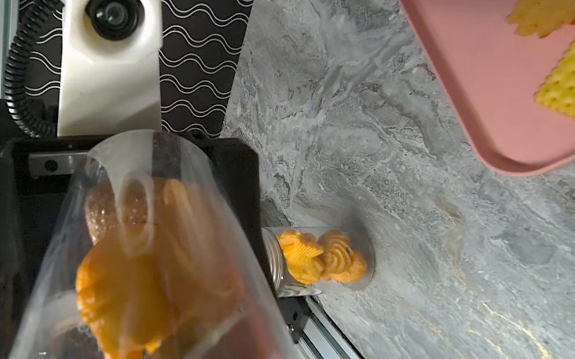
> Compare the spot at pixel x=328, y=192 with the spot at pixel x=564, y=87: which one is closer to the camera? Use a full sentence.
Out of the spot at pixel x=328, y=192 and the spot at pixel x=564, y=87, closest to the camera is the spot at pixel x=564, y=87.
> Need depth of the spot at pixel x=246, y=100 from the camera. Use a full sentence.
Looking through the camera, the spot at pixel x=246, y=100 is about 65.9 centimeters away.
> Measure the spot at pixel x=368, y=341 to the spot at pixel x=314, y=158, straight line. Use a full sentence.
The estimated distance from the spot at pixel x=314, y=158 to the spot at pixel x=368, y=341 is 20.1 centimeters.
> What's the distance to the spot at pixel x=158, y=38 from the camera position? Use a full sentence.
The spot at pixel x=158, y=38 sits 15.3 centimeters from the camera.
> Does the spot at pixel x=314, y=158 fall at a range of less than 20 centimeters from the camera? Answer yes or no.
No
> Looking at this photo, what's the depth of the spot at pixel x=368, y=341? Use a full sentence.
From the look of it, the spot at pixel x=368, y=341 is 43.8 centimeters from the camera.
